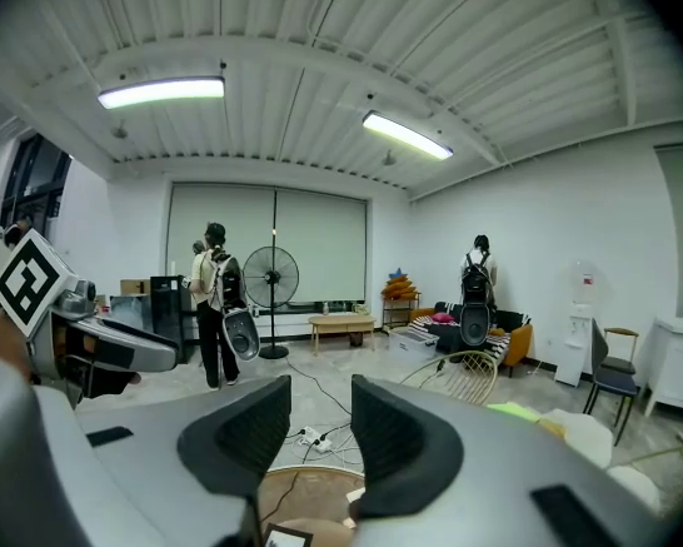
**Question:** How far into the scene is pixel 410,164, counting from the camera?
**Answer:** about 2.72m

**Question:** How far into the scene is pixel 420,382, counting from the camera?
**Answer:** about 1.65m

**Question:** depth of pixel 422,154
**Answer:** about 2.43m

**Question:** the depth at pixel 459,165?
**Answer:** about 2.57m

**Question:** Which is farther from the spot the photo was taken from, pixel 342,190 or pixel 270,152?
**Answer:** pixel 342,190

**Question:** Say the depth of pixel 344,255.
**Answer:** about 3.29m

